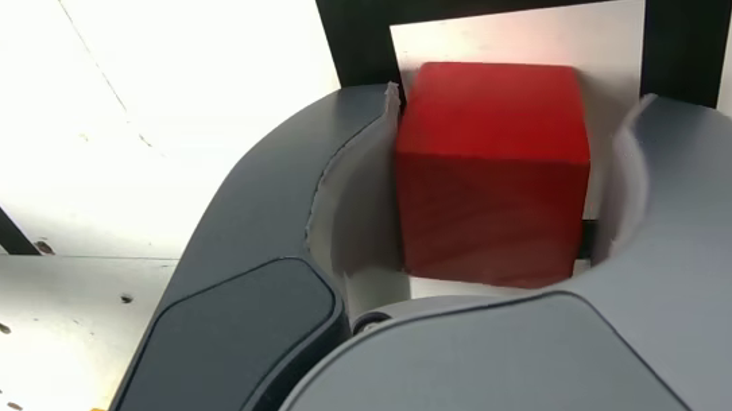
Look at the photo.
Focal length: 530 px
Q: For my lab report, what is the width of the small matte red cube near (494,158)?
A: 0.039 m
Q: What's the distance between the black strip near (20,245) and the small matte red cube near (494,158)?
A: 0.237 m
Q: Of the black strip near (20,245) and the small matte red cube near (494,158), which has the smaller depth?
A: the small matte red cube
